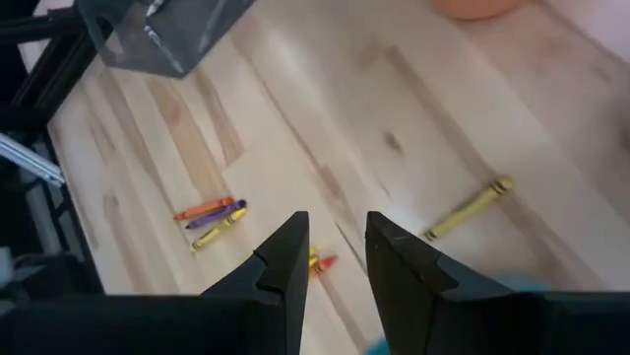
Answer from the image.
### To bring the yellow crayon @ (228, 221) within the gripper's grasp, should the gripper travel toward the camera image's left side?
Yes

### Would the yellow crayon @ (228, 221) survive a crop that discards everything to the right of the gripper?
Yes

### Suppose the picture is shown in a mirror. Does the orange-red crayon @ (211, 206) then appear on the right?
Yes

